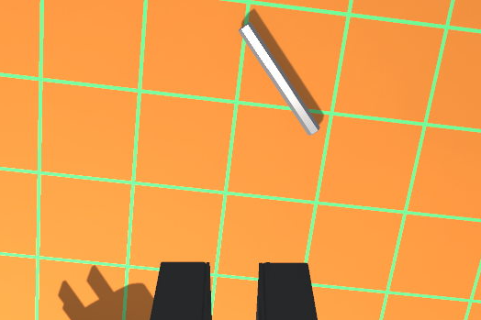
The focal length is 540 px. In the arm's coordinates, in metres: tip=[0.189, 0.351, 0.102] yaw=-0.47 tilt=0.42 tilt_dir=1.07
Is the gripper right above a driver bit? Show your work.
Driver bit: pixel (279, 78)
Where the gripper would land: (231, 168)
Error right in the picture ≈ 0.016 m
Error up in the picture ≈ 0.034 m
Picture right, in the arm's axes = (cos(yaw), sin(yaw)) = (cos(-0.47), sin(-0.47)) = (0.892, -0.453)
Picture up, in the arm's axes = (-sin(yaw), cos(yaw)) = (0.453, 0.892)
Move = error right × picture right + error up × picture up = 0.016 × (0.892, -0.453) + 0.034 × (0.453, 0.892) = (0.030, 0.023) m
Goal = tip + move = (0.189, 0.351) + (0.030, 0.023) = (0.219, 0.374) m
Length of the move = √(0.030² + 0.023²) = 0.038 m
Lined up (within 0.02 m)? 0.038 ≥ 0.02, so no
